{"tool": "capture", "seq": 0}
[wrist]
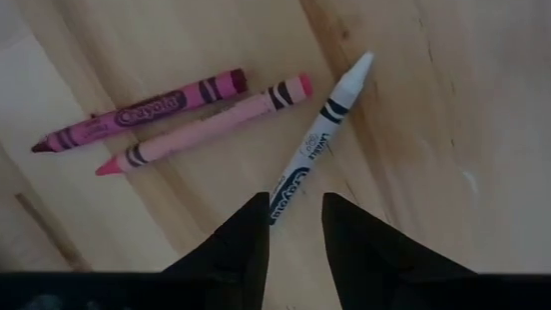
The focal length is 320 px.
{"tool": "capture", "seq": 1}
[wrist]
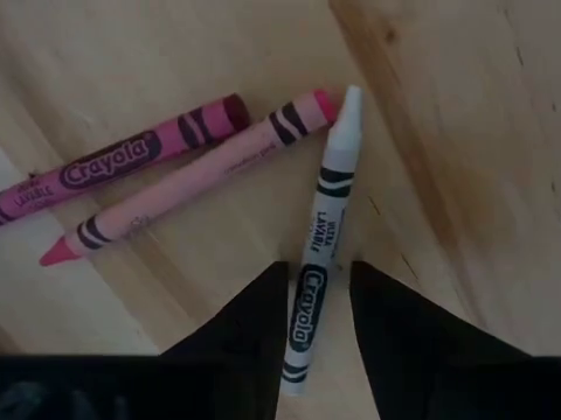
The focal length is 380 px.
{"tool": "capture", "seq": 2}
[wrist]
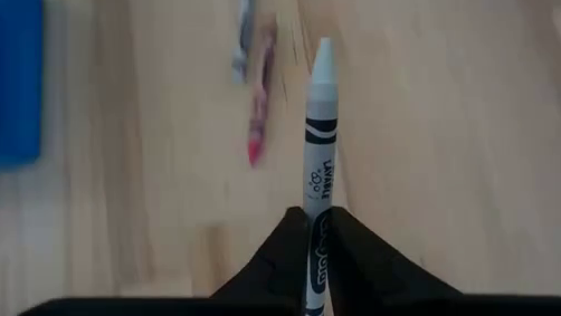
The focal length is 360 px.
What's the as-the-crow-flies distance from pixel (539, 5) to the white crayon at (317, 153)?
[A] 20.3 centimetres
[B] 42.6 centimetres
A

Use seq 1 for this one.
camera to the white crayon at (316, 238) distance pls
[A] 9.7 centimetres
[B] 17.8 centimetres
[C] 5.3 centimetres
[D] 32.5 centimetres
A

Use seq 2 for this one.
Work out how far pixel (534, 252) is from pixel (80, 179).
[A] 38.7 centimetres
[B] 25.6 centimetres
B

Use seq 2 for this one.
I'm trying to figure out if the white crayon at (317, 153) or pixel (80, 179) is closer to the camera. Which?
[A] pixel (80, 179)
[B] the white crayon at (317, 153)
B

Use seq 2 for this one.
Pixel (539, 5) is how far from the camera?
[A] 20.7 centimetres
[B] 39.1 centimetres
A

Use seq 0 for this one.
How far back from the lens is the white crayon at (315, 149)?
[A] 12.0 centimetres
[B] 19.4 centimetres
A

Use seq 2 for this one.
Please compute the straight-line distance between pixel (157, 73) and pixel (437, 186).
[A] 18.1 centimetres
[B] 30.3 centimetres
A

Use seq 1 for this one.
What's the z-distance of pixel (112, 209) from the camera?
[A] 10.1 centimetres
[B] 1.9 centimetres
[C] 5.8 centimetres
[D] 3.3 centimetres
A

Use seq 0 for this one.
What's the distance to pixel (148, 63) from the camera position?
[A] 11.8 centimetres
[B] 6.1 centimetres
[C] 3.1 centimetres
A

